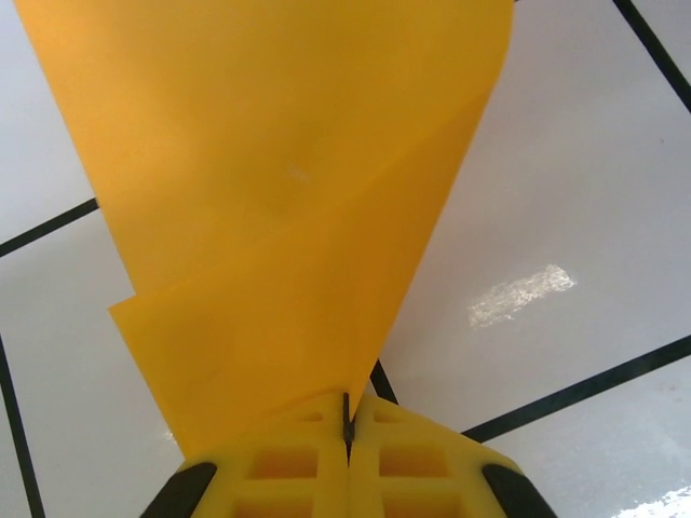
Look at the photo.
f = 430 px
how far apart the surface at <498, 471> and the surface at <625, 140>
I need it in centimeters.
Roughly 9.0 centimeters.

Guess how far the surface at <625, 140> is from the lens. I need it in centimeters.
I'd say 10.7 centimeters.

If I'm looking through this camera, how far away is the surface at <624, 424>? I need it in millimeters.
Somewhere near 97 millimeters.

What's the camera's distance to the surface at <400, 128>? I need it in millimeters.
About 114 millimeters from the camera.

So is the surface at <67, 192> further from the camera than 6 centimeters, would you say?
yes

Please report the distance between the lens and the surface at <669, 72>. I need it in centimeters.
10.7 centimeters, roughly.

